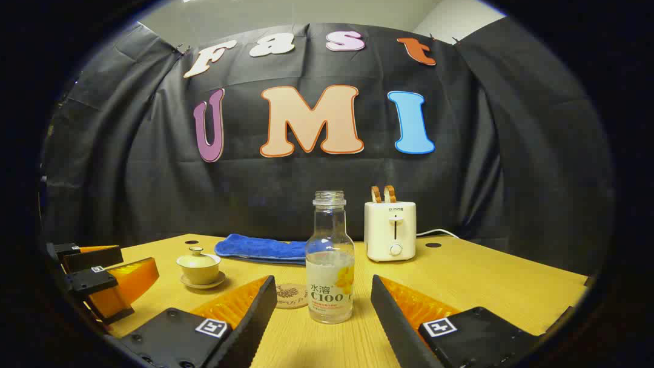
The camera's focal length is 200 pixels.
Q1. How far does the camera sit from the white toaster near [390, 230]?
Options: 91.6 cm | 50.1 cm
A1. 50.1 cm

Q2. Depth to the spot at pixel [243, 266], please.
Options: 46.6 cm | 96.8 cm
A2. 46.6 cm

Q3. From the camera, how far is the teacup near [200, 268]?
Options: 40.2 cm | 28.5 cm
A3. 28.5 cm

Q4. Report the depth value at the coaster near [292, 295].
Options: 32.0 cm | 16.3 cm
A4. 32.0 cm

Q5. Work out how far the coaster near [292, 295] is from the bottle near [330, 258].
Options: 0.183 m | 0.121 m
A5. 0.183 m

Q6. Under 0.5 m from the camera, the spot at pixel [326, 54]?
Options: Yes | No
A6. No

